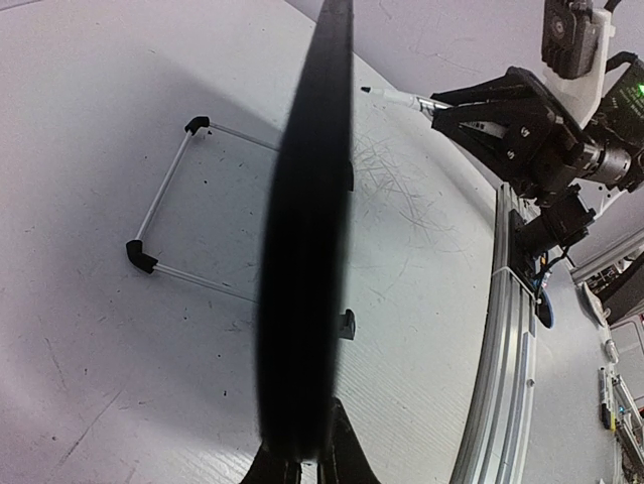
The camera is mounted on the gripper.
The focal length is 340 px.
Q1. Estimate the camera's range to the spot at pixel column 116, row 412. [centimetres]
A1. approximately 15.5 centimetres

Q2. Please tell me the depth of the spot at pixel column 454, row 121 as seen from the camera. [centimetres]
A2. approximately 20.0 centimetres

Q3. What distance is the spot at pixel column 146, row 208 from the camera at in centimetres?
A3. approximately 23.1 centimetres

